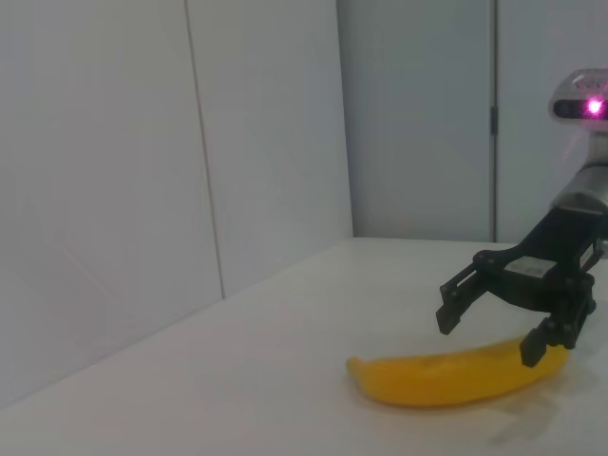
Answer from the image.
[request] i need the depth for pixel <193, 69>
Use millimetres.
[reply] 650 millimeters.
[request] If I'm looking through this camera, how far away is pixel <131, 210>? Use millimetres.
[reply] 591 millimeters.
[request] How far does the camera sit from pixel <342, 88>? Use millimetres.
[reply] 953 millimeters.
[request] Where along the depth axis is pixel <477, 385>, counting from the camera? Use millimetres.
[reply] 430 millimeters.
[request] In the actual world, pixel <193, 69> is how far from pixel <26, 344>? Use millimetres.
[reply] 335 millimeters.
